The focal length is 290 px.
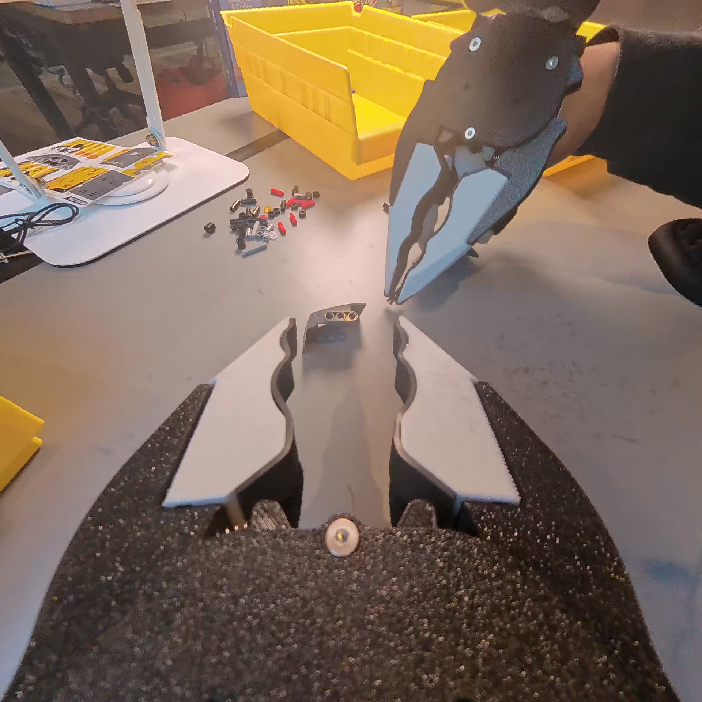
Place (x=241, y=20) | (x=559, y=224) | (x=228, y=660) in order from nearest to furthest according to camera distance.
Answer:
(x=228, y=660) → (x=559, y=224) → (x=241, y=20)

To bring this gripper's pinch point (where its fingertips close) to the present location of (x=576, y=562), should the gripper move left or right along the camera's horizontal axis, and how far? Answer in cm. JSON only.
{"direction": "right", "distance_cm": 4.0}

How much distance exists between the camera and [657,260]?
28.2 cm

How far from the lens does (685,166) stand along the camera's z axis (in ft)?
0.682

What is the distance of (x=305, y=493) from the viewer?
16.2 centimetres

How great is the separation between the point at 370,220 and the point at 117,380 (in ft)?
0.855

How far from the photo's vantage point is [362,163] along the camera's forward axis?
32.3 cm

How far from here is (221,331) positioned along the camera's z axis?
0.728 ft

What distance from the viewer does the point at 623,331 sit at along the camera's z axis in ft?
0.766

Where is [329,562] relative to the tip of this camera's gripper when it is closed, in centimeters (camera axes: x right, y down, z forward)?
(-0.4, 5.0, -10.4)

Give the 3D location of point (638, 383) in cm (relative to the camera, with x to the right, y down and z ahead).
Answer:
(20.2, 2.3, 20.7)

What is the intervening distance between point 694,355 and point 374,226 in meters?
0.281

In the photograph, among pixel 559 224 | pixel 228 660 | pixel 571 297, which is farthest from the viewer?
pixel 559 224

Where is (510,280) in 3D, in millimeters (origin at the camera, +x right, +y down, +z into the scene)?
(143, -63, 264)

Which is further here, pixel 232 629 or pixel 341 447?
pixel 341 447

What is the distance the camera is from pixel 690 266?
0.257 m

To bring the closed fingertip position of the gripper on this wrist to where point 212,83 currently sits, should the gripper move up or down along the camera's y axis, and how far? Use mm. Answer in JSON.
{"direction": "up", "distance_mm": 1651}

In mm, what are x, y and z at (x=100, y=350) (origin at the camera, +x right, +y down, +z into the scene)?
(-178, 0, 209)

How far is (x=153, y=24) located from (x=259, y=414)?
1962 mm

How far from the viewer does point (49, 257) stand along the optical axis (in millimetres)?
255

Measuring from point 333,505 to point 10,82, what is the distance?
4.146 m

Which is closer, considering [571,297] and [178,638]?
[178,638]

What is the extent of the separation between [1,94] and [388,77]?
3545 mm

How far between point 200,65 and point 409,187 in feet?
8.167

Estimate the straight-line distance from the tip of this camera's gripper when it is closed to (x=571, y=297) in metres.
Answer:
0.217

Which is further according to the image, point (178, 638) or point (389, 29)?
point (389, 29)

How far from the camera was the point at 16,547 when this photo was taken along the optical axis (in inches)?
5.65
